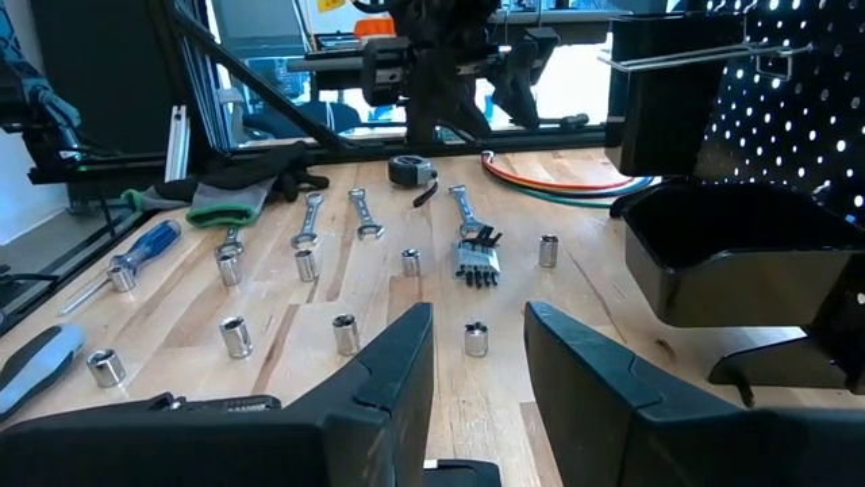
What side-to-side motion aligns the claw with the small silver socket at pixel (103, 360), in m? left by 0.244 m
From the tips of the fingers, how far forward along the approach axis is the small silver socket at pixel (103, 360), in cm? 15.6 cm
